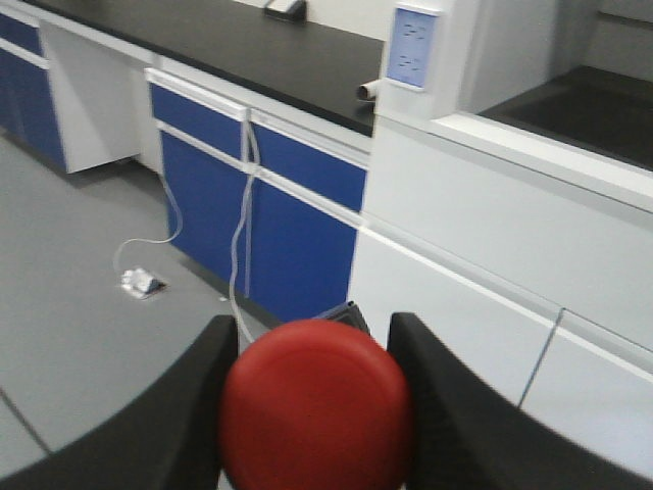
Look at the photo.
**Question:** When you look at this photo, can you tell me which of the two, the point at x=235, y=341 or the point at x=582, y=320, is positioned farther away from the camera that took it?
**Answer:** The point at x=582, y=320

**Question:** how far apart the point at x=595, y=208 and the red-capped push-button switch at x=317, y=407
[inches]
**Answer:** About 26.4 inches

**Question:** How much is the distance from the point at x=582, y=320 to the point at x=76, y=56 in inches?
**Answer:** About 75.7 inches

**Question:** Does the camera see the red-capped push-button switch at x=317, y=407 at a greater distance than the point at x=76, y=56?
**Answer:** No

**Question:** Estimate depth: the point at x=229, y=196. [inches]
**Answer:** About 55.8 inches

